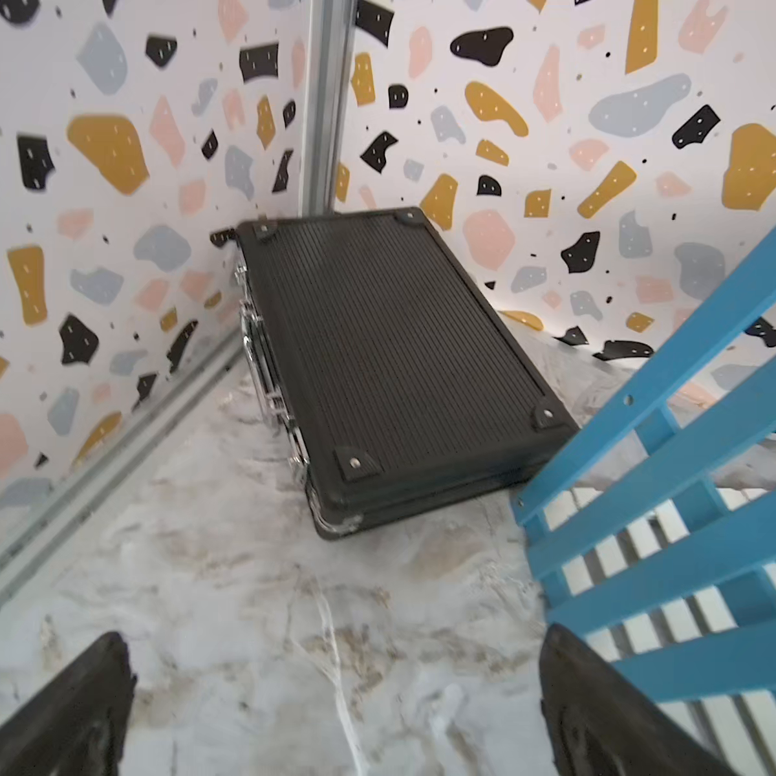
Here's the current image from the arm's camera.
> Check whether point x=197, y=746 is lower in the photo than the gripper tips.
Yes.
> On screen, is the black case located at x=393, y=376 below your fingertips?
No.
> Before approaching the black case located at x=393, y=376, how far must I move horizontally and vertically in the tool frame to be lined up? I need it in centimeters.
The alignment correction needed for the black case located at x=393, y=376 in the tool frame is 4.4 cm to the right and 4.4 cm down.
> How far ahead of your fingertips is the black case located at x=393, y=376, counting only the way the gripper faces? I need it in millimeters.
The black case located at x=393, y=376 lies ahead of the gripper tips, along the gripper axis, by 238 mm.
